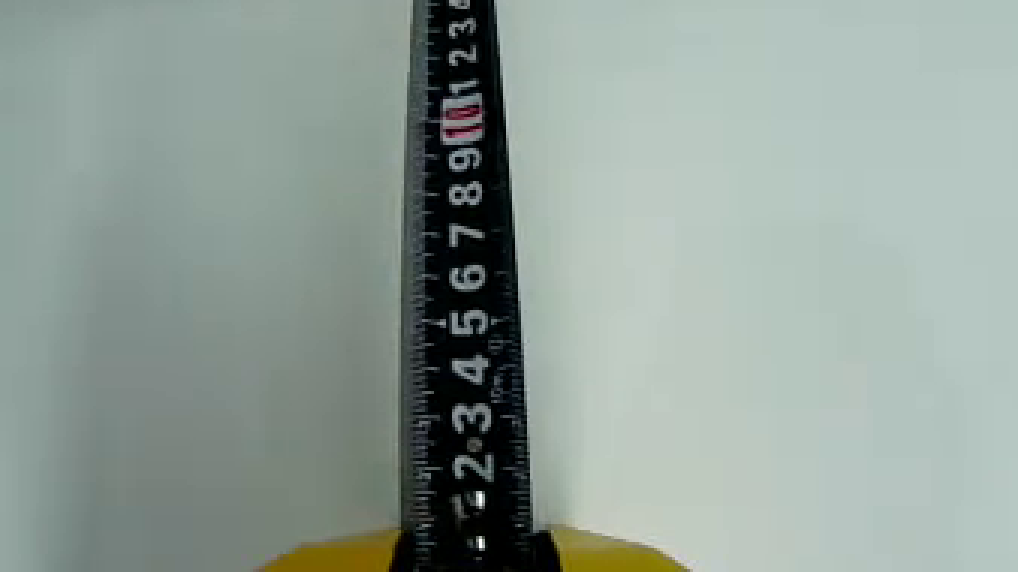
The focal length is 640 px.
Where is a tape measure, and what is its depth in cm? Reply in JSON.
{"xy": [471, 501], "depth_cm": 11.2}
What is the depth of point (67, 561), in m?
0.126
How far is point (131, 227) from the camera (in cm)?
15.9
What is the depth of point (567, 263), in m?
0.151
